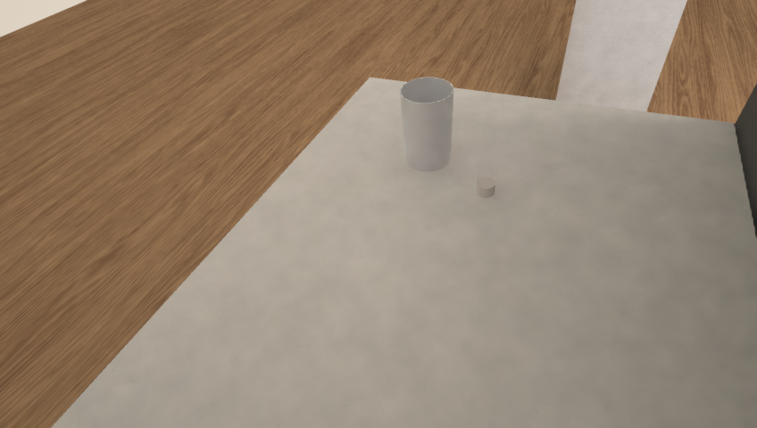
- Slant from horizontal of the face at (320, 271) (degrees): 0
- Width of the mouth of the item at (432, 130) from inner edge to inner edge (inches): 3.4
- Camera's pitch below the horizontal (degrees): 43
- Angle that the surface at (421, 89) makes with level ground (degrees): 90
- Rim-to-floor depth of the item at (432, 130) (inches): 5.3
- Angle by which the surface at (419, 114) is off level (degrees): 89
